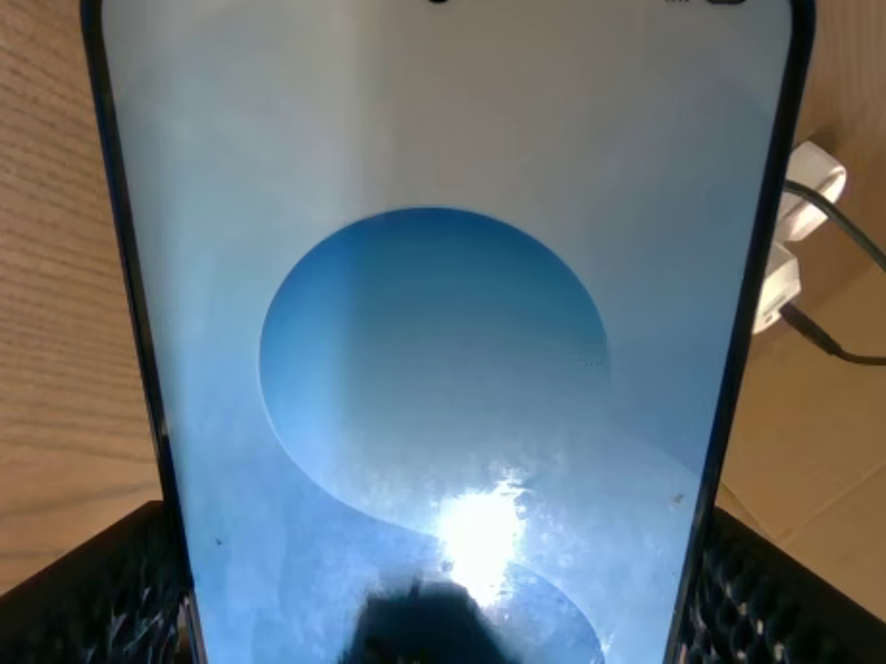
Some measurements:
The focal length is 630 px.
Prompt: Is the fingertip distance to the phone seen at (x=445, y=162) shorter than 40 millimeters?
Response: no

